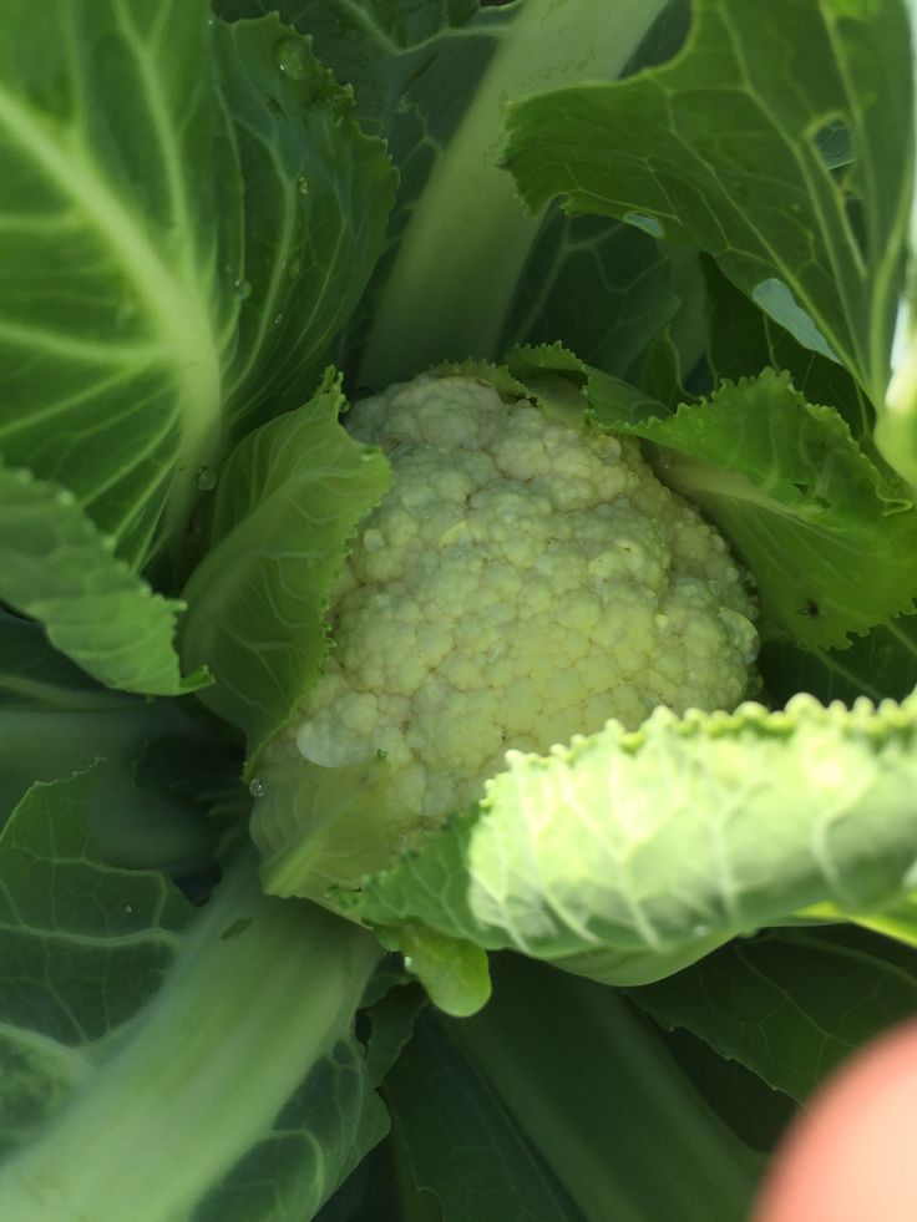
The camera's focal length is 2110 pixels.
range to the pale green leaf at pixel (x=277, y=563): 17.1 inches
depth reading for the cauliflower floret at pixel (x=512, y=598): 18.0 inches
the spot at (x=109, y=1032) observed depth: 16.9 inches
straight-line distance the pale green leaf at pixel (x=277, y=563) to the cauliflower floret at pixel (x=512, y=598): 2.1 inches
